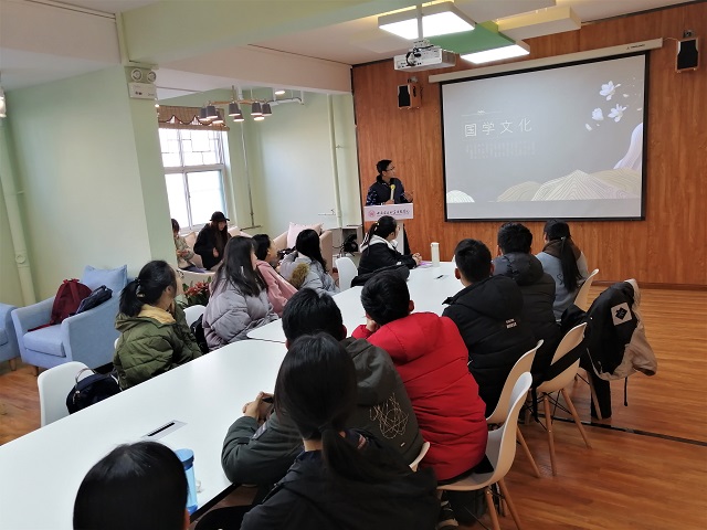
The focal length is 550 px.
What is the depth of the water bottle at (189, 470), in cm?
152.7
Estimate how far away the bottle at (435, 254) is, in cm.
495.5
